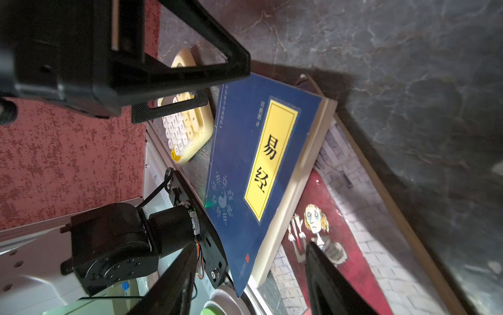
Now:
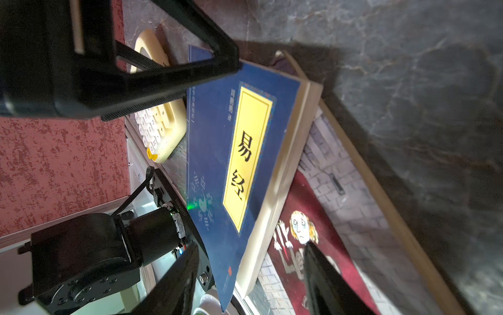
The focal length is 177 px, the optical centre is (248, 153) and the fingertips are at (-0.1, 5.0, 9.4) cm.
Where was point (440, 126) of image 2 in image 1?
[426, 136]
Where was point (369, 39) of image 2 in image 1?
[373, 70]
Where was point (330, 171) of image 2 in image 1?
[341, 169]
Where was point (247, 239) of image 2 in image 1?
[266, 228]
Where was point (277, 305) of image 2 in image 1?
[287, 295]
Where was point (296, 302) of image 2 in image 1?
[305, 290]
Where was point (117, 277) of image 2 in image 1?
[140, 261]
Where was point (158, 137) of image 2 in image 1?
[185, 140]
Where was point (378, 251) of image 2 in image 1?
[380, 233]
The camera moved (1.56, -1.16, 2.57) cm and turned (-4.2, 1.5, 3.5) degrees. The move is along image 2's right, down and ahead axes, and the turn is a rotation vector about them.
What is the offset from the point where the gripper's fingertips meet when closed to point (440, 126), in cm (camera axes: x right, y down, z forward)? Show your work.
In image 1: (426, 136)
Lens distortion: small
Corrected for the turn = (426, 136) rotated by (4.2, -1.5, -3.5) degrees = (417, 113)
Disparity in x = 417 - 440 = -23 px
Pixels from centre = 417 - 248 = 169 px
Depth = (focal length * move right - pixels from centre * move ahead) / disparity = (177 * 1.56 - 169 * 2.57) / (-23) = (276.12 - 434.33) / (-23) = -158.21 / (-23) = 6.9 cm
Right of the camera = (x - centre x) * depth / focal length = (440 - 248) * 6.9 / 177 = 7.5 cm
Down from the camera = (y - centre y) * depth / focal length = (126 - 153) * 6.9 / 177 = -1.1 cm
Offset = (right, down, depth) - fingertips = (7.5, -1.1, 6.9) - (-0.1, 5.0, 9.4) = (7.6, -6.1, -2.5) cm
Between the fingers? no
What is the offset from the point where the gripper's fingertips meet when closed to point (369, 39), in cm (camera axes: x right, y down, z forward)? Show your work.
In image 1: (373, 70)
Lens distortion: small
Corrected for the turn = (373, 70) rotated by (4.2, -1.5, -3.5) degrees = (365, 48)
Disparity in y = 48 - 39 = 9 px, too small to triangulate
Estimated depth ~ 8.0 cm
Right of the camera ~ 5.5 cm
Down from the camera ~ -4.8 cm
Offset = (right, down, depth) - fingertips = (5.5, -4.8, 8.0) - (-0.1, 5.0, 9.4) = (5.6, -9.8, -1.4) cm
Between the fingers? no
